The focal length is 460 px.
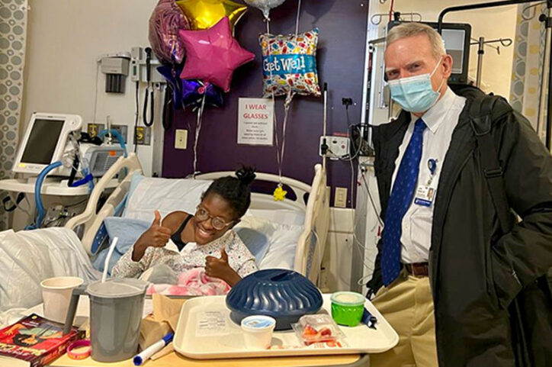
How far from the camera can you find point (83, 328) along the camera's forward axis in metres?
1.07

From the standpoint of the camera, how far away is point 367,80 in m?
2.72

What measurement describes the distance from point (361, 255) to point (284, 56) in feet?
4.08

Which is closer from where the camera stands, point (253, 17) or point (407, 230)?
point (407, 230)

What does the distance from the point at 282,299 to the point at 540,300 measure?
863 mm

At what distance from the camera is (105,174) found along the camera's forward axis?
2.40 meters

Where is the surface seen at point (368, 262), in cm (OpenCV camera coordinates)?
(55, 47, 277)

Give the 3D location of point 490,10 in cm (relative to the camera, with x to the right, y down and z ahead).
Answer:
(119, -96, 257)

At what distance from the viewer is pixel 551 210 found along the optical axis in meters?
1.32

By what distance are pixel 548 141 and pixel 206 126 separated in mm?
1904

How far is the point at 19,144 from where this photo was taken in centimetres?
300

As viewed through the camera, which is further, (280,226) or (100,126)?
(100,126)

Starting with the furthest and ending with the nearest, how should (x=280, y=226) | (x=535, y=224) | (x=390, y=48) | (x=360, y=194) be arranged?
(x=360, y=194)
(x=280, y=226)
(x=390, y=48)
(x=535, y=224)

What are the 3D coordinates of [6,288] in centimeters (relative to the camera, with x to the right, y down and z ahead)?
(-89, 35, 154)

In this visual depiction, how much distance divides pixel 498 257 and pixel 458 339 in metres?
0.28

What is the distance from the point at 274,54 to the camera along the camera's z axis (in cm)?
257

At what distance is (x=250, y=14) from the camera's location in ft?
9.32

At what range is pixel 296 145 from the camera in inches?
112

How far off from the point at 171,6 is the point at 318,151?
118 cm

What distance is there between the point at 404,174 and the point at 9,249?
1425 mm

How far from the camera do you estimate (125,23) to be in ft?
9.90

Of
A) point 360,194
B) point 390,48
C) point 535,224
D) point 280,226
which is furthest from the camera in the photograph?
point 360,194

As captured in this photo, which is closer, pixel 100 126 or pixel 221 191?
pixel 221 191
